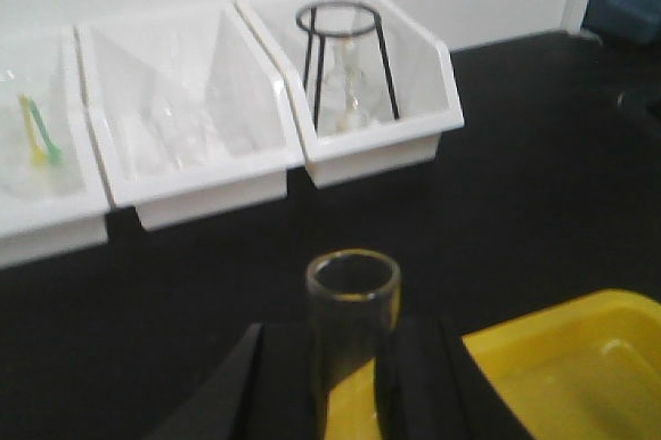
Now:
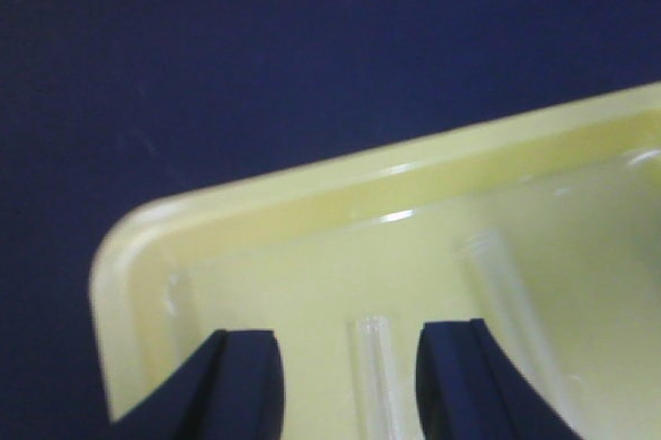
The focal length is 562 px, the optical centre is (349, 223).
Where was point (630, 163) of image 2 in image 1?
[603, 352]
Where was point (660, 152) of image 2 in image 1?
[619, 341]
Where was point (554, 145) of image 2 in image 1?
[534, 343]
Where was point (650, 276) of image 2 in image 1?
out of view
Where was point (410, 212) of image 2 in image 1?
hidden
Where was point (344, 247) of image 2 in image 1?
out of view
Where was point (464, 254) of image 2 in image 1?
out of view
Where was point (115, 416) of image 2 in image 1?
out of view
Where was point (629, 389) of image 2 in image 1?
out of view
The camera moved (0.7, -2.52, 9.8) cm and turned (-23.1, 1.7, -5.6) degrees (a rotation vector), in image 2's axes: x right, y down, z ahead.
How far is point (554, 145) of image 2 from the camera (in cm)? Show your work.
In image 1: (534, 343)
Lens distortion: small
Without the rotation = (534, 343) rotated by (23.1, -1.7, 5.6) degrees = (513, 130)
Parallax in x = 513 − 554 = -41 px
Pixels from centre = 513 − 349 = 164 px
Depth = (focal length × move right − pixels from centre × move ahead) / parallax = (562 × 0.7 − 164 × 9.8) / (-41) = (393.4 − 1607.2) / (-41) = -1213.8 / (-41) = 29.6 cm
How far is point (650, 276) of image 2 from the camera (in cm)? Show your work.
In image 1: out of view, so can't triangulate
Depth ≈ 29.4 cm
